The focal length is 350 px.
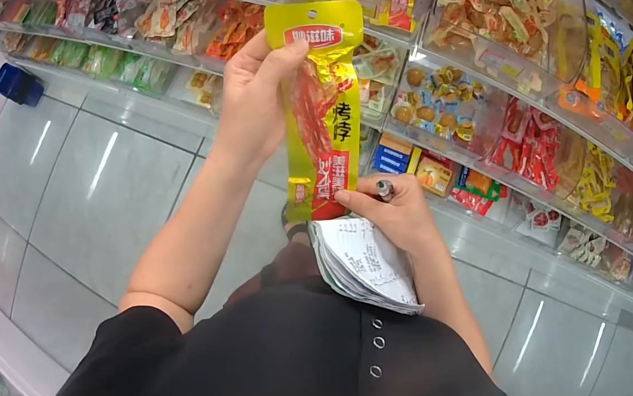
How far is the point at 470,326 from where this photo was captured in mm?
372

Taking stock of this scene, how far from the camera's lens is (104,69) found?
1.05m

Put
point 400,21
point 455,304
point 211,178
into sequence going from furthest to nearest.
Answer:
point 400,21
point 455,304
point 211,178

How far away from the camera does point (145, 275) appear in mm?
323

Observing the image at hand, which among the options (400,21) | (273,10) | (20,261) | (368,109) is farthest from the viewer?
(20,261)

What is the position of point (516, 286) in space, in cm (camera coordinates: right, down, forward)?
(87.8, 37.9, 128.9)

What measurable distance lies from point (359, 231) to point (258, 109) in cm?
15.8

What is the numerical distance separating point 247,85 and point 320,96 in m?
0.07

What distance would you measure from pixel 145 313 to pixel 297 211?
0.662 ft

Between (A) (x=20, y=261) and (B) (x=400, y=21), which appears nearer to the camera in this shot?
(B) (x=400, y=21)

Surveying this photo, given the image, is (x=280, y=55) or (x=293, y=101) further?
(x=293, y=101)

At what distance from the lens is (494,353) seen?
49.48 inches

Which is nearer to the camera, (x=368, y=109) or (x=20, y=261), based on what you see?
(x=368, y=109)

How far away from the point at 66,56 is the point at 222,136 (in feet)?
4.39

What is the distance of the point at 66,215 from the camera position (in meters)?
1.31

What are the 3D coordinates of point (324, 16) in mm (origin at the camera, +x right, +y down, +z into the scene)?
(9, -142, 246)

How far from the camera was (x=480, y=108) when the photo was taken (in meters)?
0.83

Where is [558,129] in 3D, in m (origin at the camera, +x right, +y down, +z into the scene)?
(0.638, -0.175, 0.733)

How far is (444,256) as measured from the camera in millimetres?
367

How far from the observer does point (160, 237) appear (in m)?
0.32

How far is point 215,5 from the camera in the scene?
2.569 ft

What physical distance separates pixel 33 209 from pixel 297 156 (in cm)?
171.3

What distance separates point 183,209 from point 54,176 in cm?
158.3
